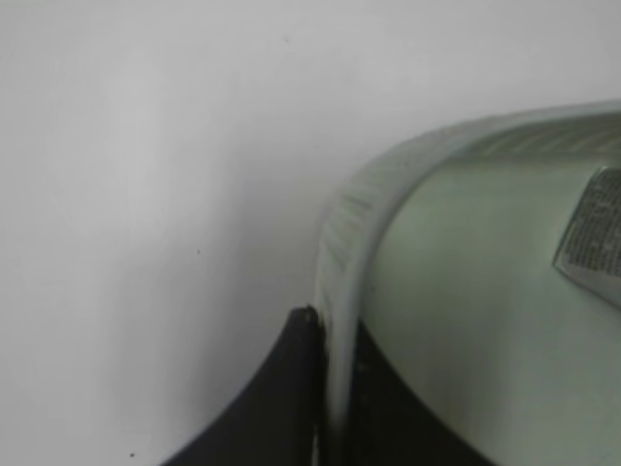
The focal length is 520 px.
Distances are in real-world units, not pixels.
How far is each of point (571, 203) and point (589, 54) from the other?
0.316 feet

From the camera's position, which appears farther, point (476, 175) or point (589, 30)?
point (589, 30)

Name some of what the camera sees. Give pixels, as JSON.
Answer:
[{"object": "milk", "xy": [608, 238]}]

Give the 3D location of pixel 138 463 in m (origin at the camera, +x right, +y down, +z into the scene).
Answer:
(-0.078, 0.104, 0.243)

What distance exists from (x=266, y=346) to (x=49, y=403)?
96 millimetres

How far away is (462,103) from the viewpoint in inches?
9.69

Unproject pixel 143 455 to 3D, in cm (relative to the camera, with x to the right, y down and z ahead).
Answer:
(-7.6, 10.1, 24.3)

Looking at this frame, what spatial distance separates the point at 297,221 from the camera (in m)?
0.242

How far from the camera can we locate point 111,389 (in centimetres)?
23.6

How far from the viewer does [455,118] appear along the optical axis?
24.7cm

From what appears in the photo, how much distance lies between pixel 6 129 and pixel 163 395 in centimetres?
13.2

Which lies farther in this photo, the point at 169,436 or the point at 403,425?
the point at 169,436

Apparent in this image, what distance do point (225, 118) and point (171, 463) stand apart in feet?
0.595

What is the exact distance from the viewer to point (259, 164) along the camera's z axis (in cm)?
23.4

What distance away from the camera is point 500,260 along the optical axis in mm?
205

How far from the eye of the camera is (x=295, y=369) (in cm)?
9.1

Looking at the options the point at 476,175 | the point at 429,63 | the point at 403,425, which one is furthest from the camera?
the point at 429,63

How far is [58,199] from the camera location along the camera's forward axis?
8.64 inches
